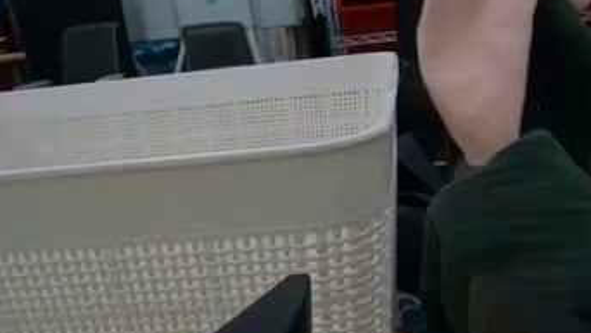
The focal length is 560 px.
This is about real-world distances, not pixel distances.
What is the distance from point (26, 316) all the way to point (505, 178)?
16.6 centimetres

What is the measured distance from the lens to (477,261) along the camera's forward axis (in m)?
0.194

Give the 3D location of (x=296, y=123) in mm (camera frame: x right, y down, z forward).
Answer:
(2, -33, 438)

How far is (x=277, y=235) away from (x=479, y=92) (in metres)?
0.129

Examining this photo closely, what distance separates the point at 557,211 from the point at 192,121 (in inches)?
12.59

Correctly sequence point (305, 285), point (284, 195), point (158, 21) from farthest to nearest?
1. point (158, 21)
2. point (284, 195)
3. point (305, 285)

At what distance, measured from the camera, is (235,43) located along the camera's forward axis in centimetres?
304.4

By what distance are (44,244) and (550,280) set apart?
16.0 cm

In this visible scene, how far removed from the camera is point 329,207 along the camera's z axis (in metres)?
0.150

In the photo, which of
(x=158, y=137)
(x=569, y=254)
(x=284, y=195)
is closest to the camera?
(x=284, y=195)

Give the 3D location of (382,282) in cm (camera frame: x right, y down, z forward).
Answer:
(2.8, 3.6, 17.2)

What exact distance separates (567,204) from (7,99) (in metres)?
0.442

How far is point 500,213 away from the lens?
0.195m

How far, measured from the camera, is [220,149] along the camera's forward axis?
0.454 metres

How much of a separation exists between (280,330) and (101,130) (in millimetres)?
423

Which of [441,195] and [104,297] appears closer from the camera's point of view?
[104,297]

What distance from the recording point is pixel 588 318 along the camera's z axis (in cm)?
17.9

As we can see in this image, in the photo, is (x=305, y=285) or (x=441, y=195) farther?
(x=441, y=195)

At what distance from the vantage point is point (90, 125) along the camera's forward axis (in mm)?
470

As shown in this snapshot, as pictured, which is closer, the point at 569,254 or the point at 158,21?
the point at 569,254

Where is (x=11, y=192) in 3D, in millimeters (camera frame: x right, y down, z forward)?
(-78, 8, 162)

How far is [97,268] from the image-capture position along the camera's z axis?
0.166 metres

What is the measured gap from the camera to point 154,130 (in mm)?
461
